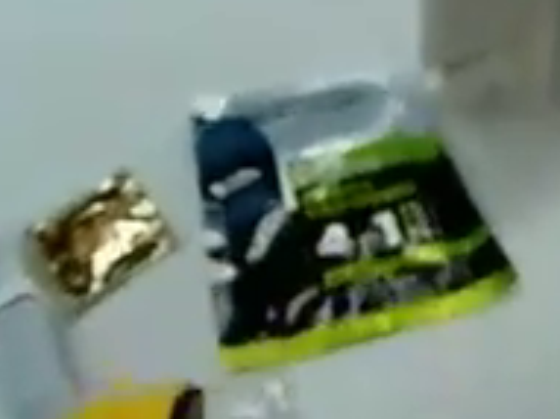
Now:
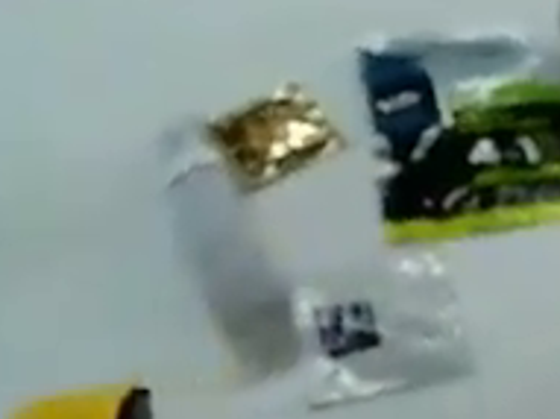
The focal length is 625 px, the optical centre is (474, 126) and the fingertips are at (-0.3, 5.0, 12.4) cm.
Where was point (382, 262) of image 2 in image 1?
[220, 398]
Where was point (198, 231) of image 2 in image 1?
[16, 377]
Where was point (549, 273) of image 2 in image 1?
[419, 393]
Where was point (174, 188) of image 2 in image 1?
out of view
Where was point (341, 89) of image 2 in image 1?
[174, 171]
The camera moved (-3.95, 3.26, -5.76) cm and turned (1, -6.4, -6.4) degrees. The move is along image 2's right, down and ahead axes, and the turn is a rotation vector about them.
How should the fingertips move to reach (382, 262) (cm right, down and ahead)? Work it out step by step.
In image 1: (220, 398)
Lens distortion: too large to triangulate
Depth ≈ 25.6 cm
Right of the camera ≈ -3.9 cm
Down from the camera ≈ 5.7 cm
From the fingertips = (right, down, depth) - fingertips = (-3.9, 5.7, 25.6) - (-0.3, 5.0, 12.4) = (-3.6, 0.7, 13.2) cm
Is that point where the fingertips would close? no
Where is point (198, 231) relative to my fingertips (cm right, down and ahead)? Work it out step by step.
In image 1: (16, 377)
Lens distortion: too large to triangulate
Depth ≈ 22.9 cm
Right of the camera ≈ -11.0 cm
Down from the camera ≈ 4.2 cm
From the fingertips = (right, down, depth) - fingertips = (-11.0, 4.2, 22.9) - (-0.3, 5.0, 12.4) = (-10.7, -0.8, 10.5) cm
Is that point where the fingertips would close? no
